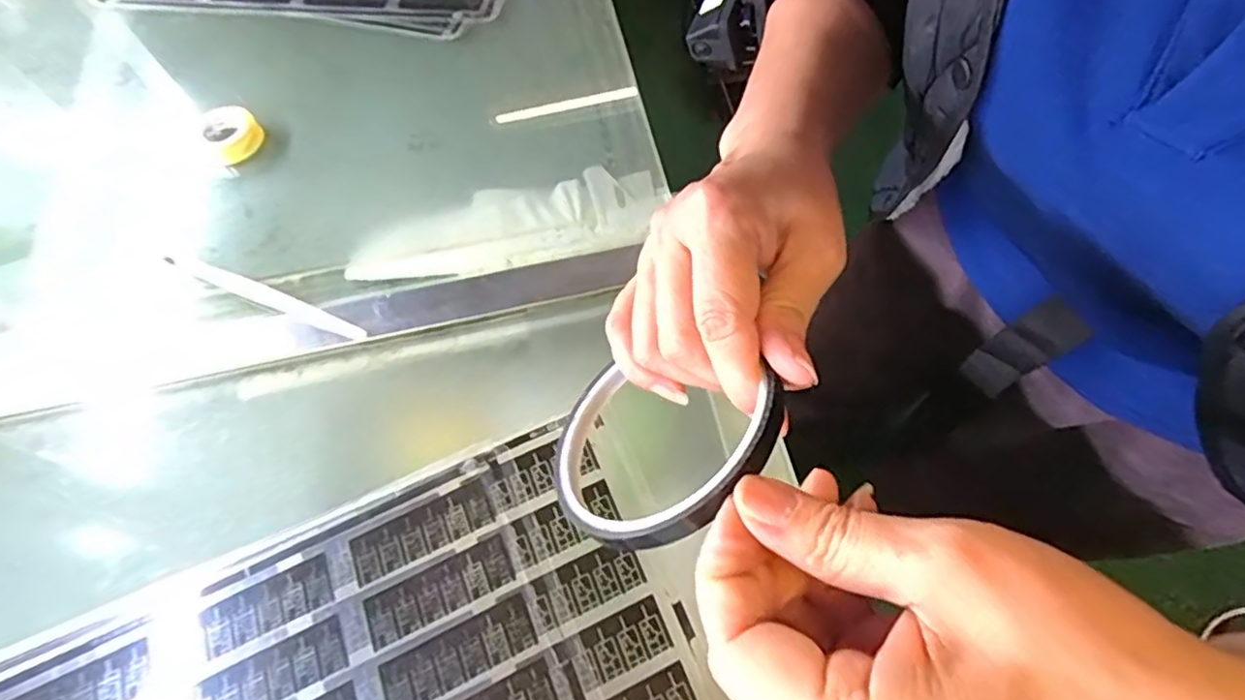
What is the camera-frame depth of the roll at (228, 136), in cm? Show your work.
Edges: (209, 110), (248, 160)
Actual size across the line of sight ≈ 4.5 cm
Size in pixels = √((248 - 209)² + (160 - 110)²) = 63 px
Focal length ≈ 630 px
Depth = focal length · actual size / size in pixels = 630 · 4.5 / 63 = 45.0 cm
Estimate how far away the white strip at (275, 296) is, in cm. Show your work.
Edges: (167, 255), (367, 339)
Actual size across the line of sight ≈ 13.0 cm
Size in pixels = √((367 - 167)² + (339 - 255)²) = 217 px
Depth = focal length · actual size / size in pixels = 630 · 13.0 / 217 = 37.7 cm
